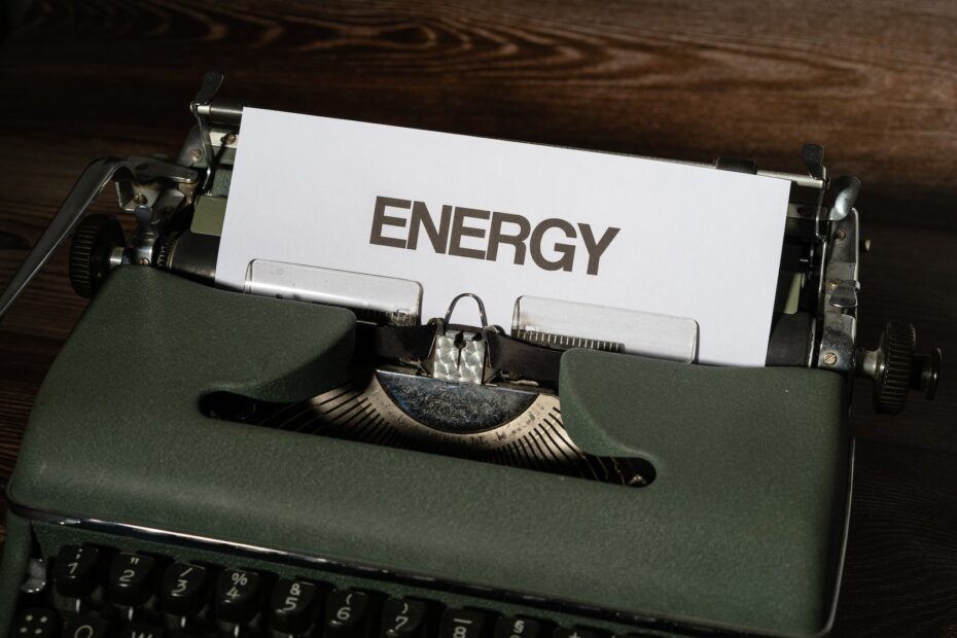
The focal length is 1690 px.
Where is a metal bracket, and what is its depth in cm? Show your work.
Location: (841, 297)
Endpoints: (837, 369), (851, 209)
Size in the image = sqrt((851 - 837)**2 + (369 - 209)**2) = 161 px
Physical size ~ 6.0 cm
Distance = focal length * physical size / size in the image = 1690 * 6.0 / 161 = 63.0 cm
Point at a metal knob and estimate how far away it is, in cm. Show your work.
Location: (899, 367)
Endpoints: (893, 414), (905, 323)
Size in the image = sqrt((905 - 893)**2 + (414 - 323)**2) = 92 px
Physical size ~ 3.4 cm
Distance = focal length * physical size / size in the image = 1690 * 3.4 / 92 = 62.5 cm
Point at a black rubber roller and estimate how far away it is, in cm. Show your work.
Location: (93, 252)
Endpoints: (79, 294), (105, 215)
Size in the image = sqrt((105 - 79)**2 + (294 - 215)**2) = 83 px
Physical size ~ 3.2 cm
Distance = focal length * physical size / size in the image = 1690 * 3.2 / 83 = 65.2 cm
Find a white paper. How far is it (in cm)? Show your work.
Location: (640, 199)
Endpoints: (233, 182), (776, 264)
Size in the image = sqrt((776 - 233)**2 + (264 - 182)**2) = 549 px
Physical size ~ 20.6 cm
Distance = focal length * physical size / size in the image = 1690 * 20.6 / 549 = 63.4 cm
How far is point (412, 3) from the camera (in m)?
0.84
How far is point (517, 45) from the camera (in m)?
0.82
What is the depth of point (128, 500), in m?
0.59
